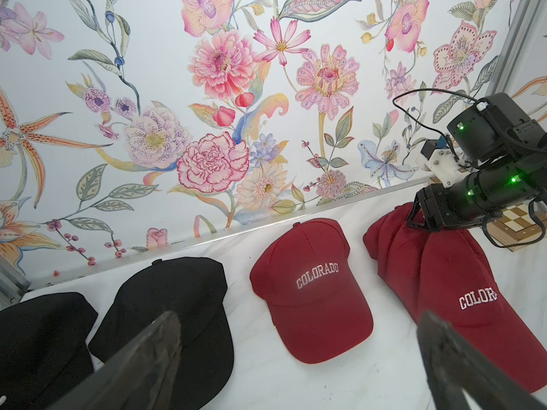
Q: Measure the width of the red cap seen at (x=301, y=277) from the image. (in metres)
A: 0.153 metres.
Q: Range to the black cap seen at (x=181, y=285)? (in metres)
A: 0.377 metres.
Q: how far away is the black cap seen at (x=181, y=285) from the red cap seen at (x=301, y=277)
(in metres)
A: 0.187 metres.
